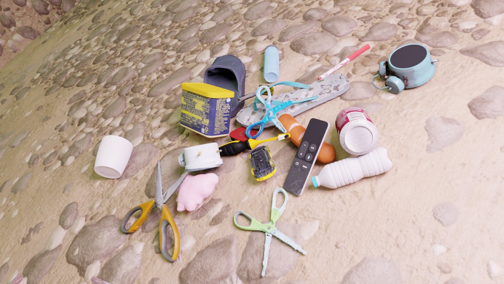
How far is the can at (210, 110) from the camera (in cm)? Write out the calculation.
Edge pixels: (207, 83), (207, 137)
Actual size ≈ 12.9 cm
Size in the image = 137 − 83 = 54 px
Focal length ≈ 360 px
Distance from the camera = focal length × actual size / size in the image = 360 × 12.9 / 54 = 86.0 cm
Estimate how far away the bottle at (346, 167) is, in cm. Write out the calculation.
Edge pixels: (312, 183), (389, 158)
Actual size ≈ 14.1 cm
Size in the image = √((389 − 312)² + (183 − 158)²) = 81 px
Distance from the camera = focal length × actual size / size in the image = 360 × 14.1 / 81 = 62.7 cm
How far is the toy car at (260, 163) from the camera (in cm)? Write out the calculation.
Edge pixels: (255, 148), (267, 179)
Actual size ≈ 6.8 cm
Size in the image = √((267 − 255)² + (179 − 148)²) = 33 px
Distance from the camera = focal length × actual size / size in the image = 360 × 6.8 / 33 = 74.2 cm
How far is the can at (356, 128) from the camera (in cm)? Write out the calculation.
Edge pixels: (356, 107), (356, 155)
Actual size ≈ 8.8 cm
Size in the image = 155 − 107 = 48 px
Distance from the camera = focal length × actual size / size in the image = 360 × 8.8 / 48 = 66.0 cm
